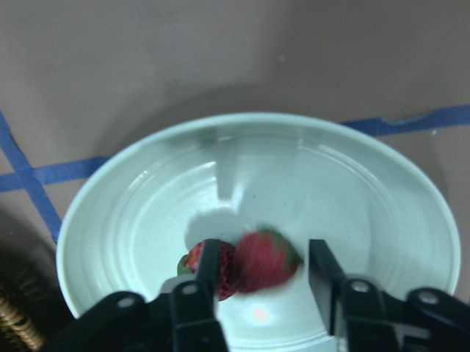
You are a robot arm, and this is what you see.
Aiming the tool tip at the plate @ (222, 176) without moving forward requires 0.020m left and 0.037m up.
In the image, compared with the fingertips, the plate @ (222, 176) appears higher.
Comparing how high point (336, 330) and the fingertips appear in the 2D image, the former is lower.
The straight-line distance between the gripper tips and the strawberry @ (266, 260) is 0.002m.
